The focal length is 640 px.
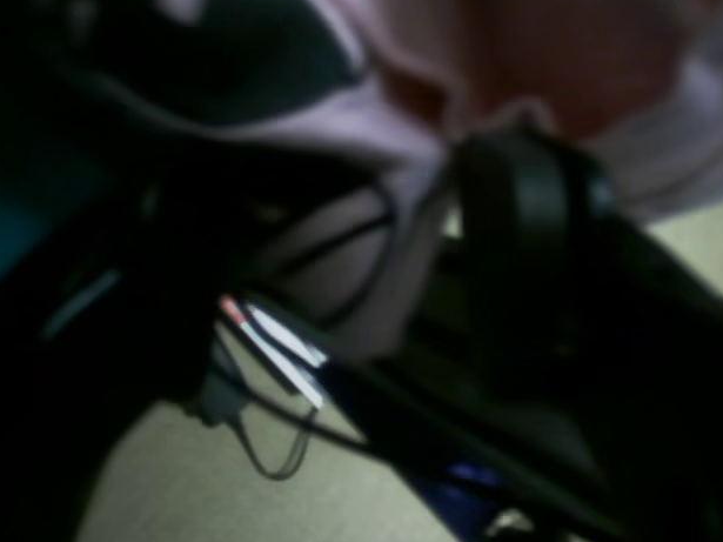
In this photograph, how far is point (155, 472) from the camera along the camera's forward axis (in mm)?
857

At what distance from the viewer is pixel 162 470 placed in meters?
0.861

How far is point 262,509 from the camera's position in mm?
927

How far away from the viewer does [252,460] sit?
2.968 feet

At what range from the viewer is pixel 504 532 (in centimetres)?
25.2
